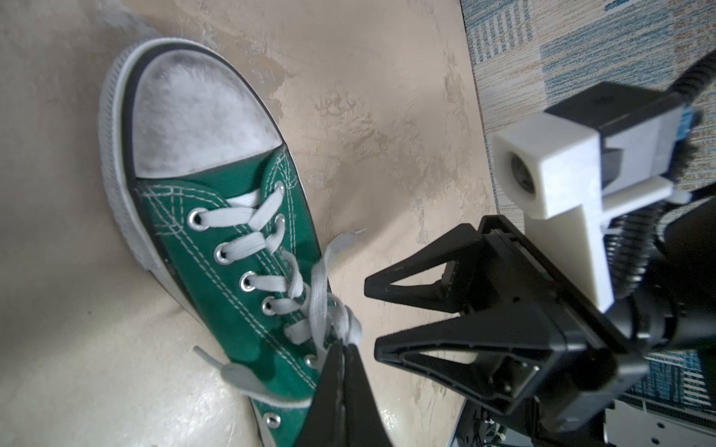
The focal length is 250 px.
Query: How much distance lies between the spot at <622, 36> and the spot at <265, 348>, point to point? In metres, please.
Result: 0.633 meters
Query: I wonder if the spot at <348, 351> is further away from the camera than the spot at <265, 348>. Answer yes or no.
Result: no
Query: Please give distance of the spot at <348, 351> from the spot at <471, 165>. In metres, please.
Result: 0.448 meters
Query: In this picture, how far from the camera is the spot at <509, 170>? In metres, please.
Result: 0.113 meters
Query: How far is the spot at <622, 36> from me, looking through this camera? In metres, please.
Result: 0.391 meters
Query: How distant is the spot at <155, 318> from the spot at <509, 170>? In metres, please.
Result: 0.183 meters
Query: Can you tell me whether the spot at <206, 256> or the spot at <471, 165> is closer to the camera?
Result: the spot at <206, 256>
Query: camera to the spot at <155, 318> distance pls
In metres, please.
Result: 0.125 meters
